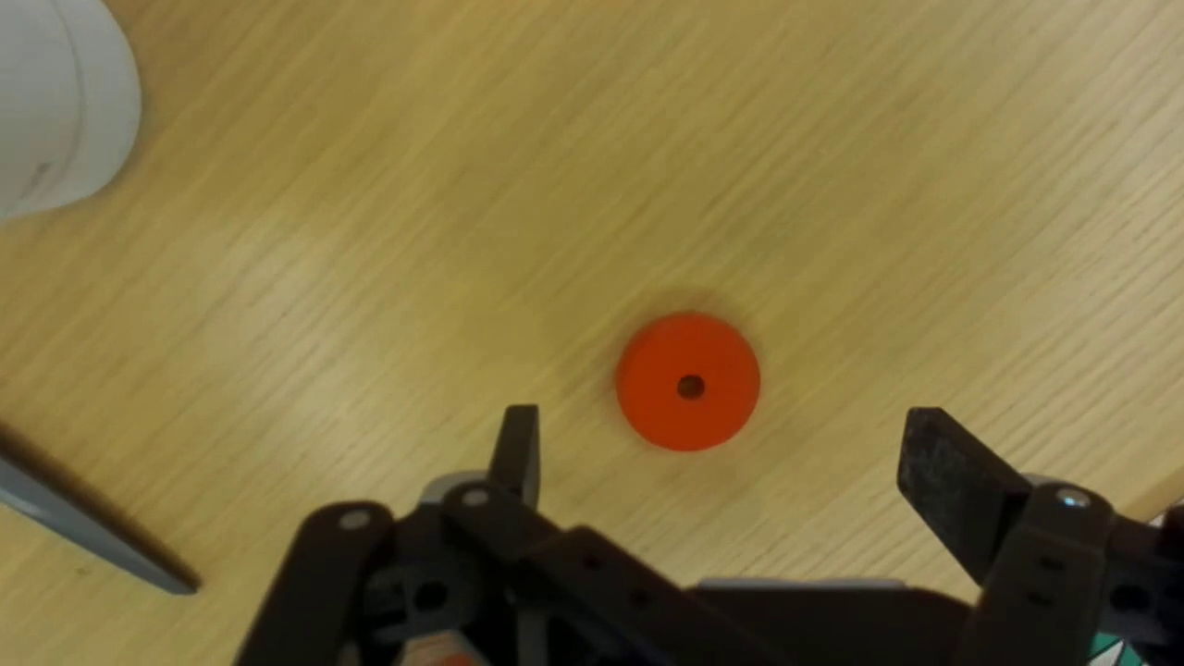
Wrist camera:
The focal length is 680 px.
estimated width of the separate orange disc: 0.037 metres
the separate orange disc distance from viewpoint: 0.173 metres
